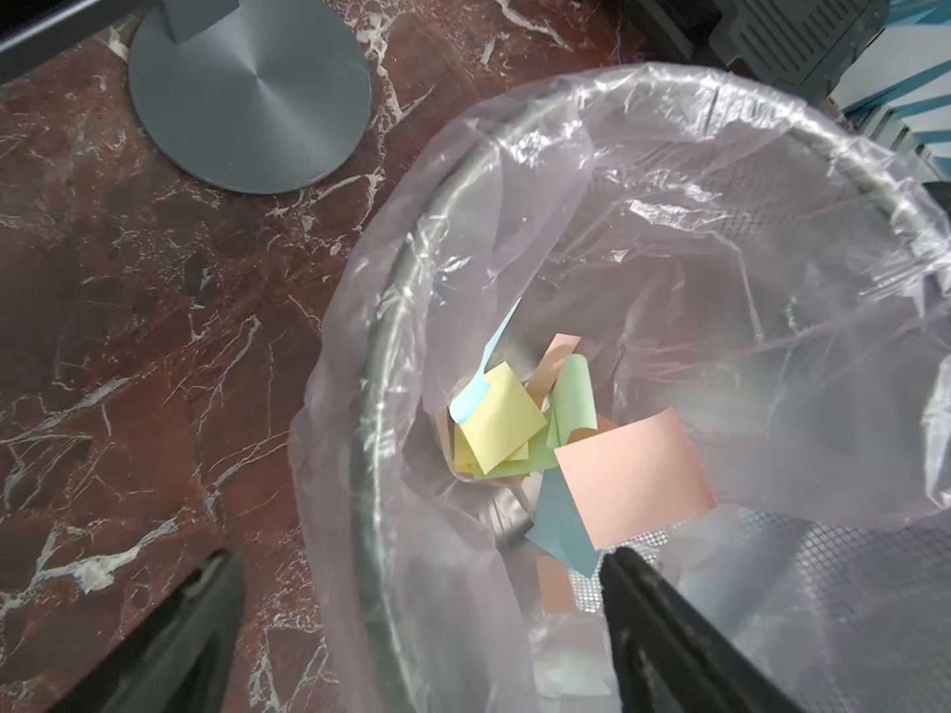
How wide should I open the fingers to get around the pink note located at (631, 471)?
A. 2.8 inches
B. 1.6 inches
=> A.
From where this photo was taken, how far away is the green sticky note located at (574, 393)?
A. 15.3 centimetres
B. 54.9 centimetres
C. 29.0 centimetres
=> C.
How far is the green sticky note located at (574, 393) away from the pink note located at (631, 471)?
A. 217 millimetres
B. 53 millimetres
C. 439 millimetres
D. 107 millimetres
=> B.
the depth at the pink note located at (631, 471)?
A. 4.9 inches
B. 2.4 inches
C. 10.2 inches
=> C.
